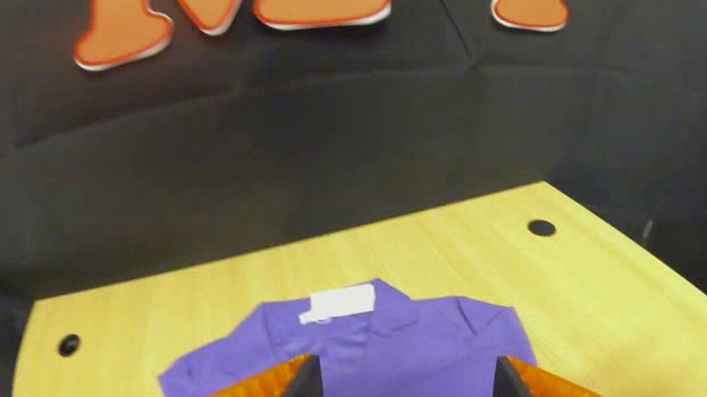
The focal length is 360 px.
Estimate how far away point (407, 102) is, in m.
0.473
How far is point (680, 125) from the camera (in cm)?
56.4
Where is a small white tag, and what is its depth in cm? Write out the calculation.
Position in the image: (346, 301)
Endpoints: (310, 308), (374, 297)
Apparent size = √((374 − 310)² + (308 − 297)²) = 65 px
Actual size ≈ 9.4 cm
Distance from the camera = focal length × actual size / apparent size = 360 × 9.4 / 65 = 52.1 cm
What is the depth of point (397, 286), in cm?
54.8
